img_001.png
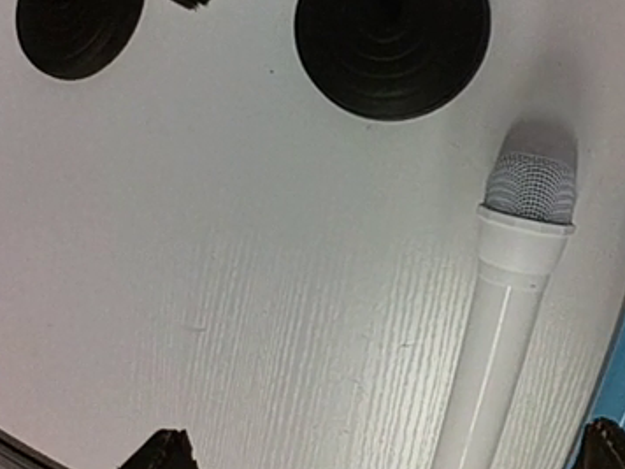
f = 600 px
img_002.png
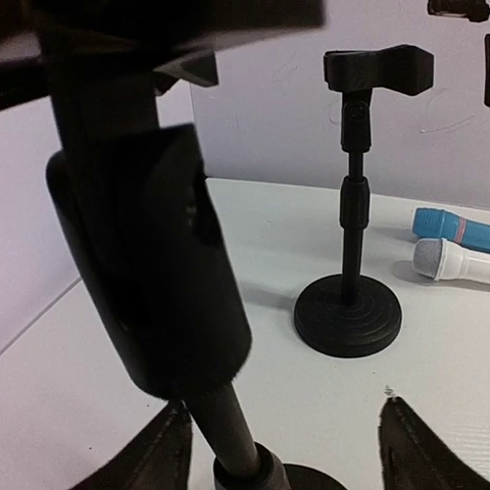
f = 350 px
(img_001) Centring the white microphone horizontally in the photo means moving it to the left.
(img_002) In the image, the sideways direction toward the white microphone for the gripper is right.
